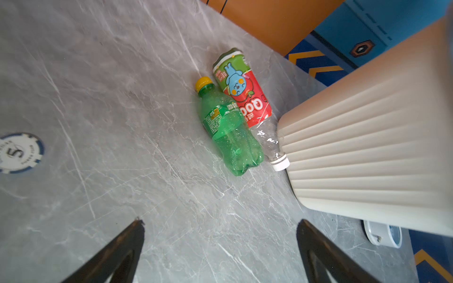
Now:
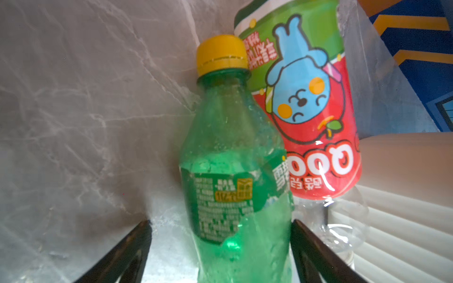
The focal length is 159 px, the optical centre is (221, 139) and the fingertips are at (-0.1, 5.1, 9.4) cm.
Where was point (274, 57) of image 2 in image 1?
[226, 75]
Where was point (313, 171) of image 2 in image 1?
[249, 111]
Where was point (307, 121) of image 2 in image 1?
[241, 93]
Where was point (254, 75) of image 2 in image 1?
[222, 83]
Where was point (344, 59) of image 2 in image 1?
[250, 72]
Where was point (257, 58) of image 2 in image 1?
[221, 77]
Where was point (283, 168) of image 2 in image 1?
[231, 105]
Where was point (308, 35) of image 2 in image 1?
[234, 67]
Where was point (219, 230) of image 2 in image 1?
[215, 127]
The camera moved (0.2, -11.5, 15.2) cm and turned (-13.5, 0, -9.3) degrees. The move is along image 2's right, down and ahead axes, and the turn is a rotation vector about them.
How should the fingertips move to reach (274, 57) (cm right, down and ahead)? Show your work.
Same point in image 1: (226, 75)
Lens distortion: small
Without the rotation = (226, 75) rotated by (13.5, 0, 9.3) degrees = (242, 28)
Disparity in x = 242 − 274 = -32 px
Pixels from centre = 242 − 221 = 21 px
Depth = (focal length × move right − pixels from centre × move ahead) ÷ disparity = (159 × 0.2 − 21 × 15.2) ÷ (-32) = (31.8 − 319.2) ÷ (-32) = -287.4 ÷ (-32) = 9.0 cm
Right of the camera ≈ 3.1 cm
Down from the camera ≈ -4.3 cm
Offset = (right, down, depth) − fingertips = (3.1, -4.3, 9.0) − (-0.1, 5.1, 9.4) = (3.2, -9.4, -0.4) cm
Is that point where the fingertips would close? no
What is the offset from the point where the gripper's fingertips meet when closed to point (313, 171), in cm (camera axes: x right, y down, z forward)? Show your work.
Same point in image 1: (249, 111)
Lens distortion: small, but non-square pixels can throw off triangulation
Depth by eye ≈ 9.6 cm
Right of the camera = (x − centre x) × depth ÷ focal length = (313 − 221) × 9.6 ÷ 159 = 5.6 cm
Down from the camera = (y − centre y) × depth ÷ focal length = (171 − 139) × 9.6 ÷ 159 = 1.9 cm
Offset = (right, down, depth) − fingertips = (5.6, 1.9, 9.6) − (-0.1, 5.1, 9.4) = (5.7, -3.2, 0.2) cm
Is that point where the fingertips would close? no
